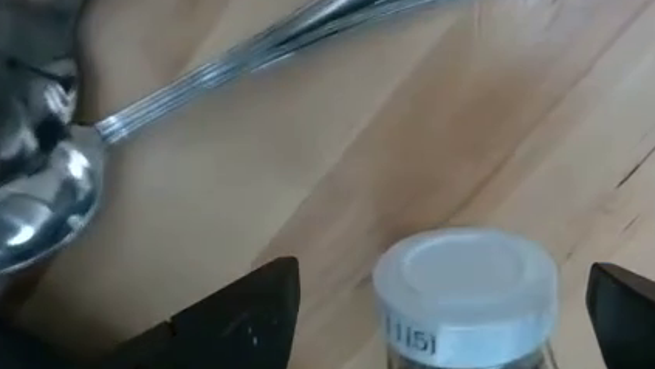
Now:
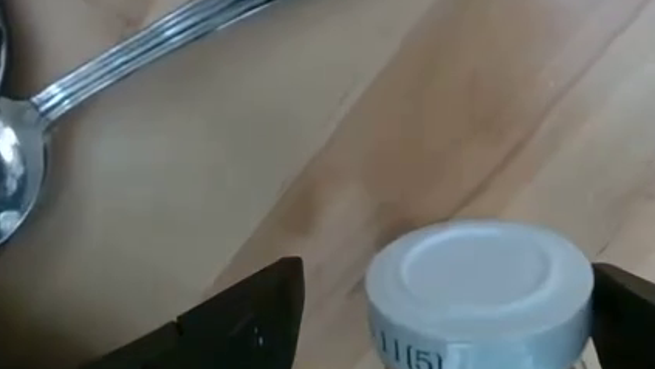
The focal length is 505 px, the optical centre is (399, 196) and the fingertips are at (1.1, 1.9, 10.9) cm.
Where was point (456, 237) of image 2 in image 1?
[448, 242]
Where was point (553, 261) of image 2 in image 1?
[526, 262]
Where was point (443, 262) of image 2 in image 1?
[435, 263]
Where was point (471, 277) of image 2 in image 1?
[457, 276]
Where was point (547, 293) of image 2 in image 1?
[521, 288]
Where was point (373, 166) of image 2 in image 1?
[379, 182]
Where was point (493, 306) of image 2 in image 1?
[477, 298]
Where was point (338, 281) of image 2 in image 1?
[346, 277]
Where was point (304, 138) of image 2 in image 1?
[320, 159]
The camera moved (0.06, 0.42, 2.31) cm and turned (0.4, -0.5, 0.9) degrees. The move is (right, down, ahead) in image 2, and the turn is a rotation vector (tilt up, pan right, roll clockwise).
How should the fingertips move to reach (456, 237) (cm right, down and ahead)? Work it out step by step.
In image 1: (448, 242)
Lens distortion: small, but the parallax is too slight for a reliable depth
Depth ≈ 10.8 cm
Right of the camera = (x - centre x) · depth / focal length = (456 - 399) · 10.8 / 505 = 1.2 cm
Down from the camera = (y - centre y) · depth / focal length = (237 - 196) · 10.8 / 505 = 0.9 cm
From the fingertips = (right, down, depth) - fingertips = (1.2, 0.9, 10.8) - (1.1, 1.9, 10.9) = (0.1, -1.0, -0.1) cm
Between the fingers? yes
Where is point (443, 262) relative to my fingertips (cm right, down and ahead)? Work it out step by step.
In image 1: (435, 263)
Lens distortion: small
With the camera's turn undone = (435, 263) rotated by (-0.4, 0.5, -0.9) degrees = (441, 266)
Disparity in y = 266 - 262 = 4 px, too small to triangulate
Depth ≈ 10.1 cm
Right of the camera = (x - centre x) · depth / focal length = (443 - 399) · 10.1 / 505 = 0.9 cm
Down from the camera = (y - centre y) · depth / focal length = (262 - 196) · 10.1 / 505 = 1.3 cm
From the fingertips = (right, down, depth) - fingertips = (0.9, 1.3, 10.1) - (1.1, 1.9, 10.9) = (-0.2, -0.6, -0.8) cm
Between the fingers? yes
